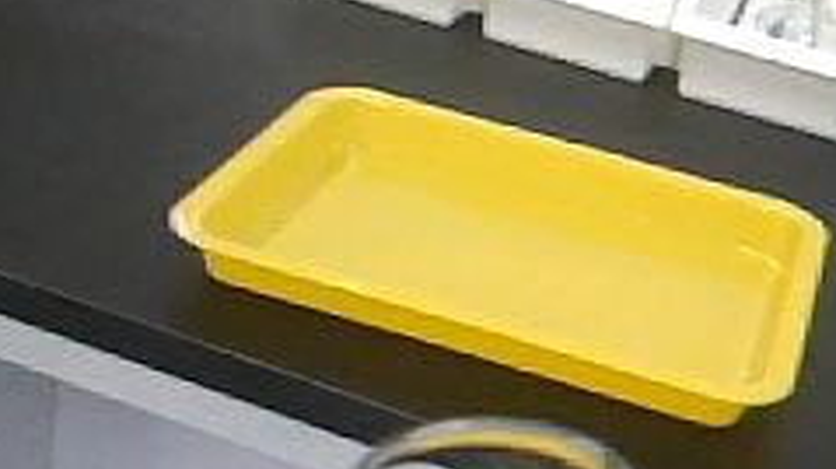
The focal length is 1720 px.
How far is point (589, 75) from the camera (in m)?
1.299
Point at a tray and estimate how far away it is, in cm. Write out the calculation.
Position in the image: (589, 267)
Endpoints: (221, 167), (804, 329)
Size in pixels = √((804 - 221)² + (329 - 167)²) = 605 px
Physical size ≈ 33.3 cm
Depth = focal length × physical size / size in pixels = 1720 × 33.3 / 605 = 94.7 cm
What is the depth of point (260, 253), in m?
0.879
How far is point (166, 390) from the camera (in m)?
0.868
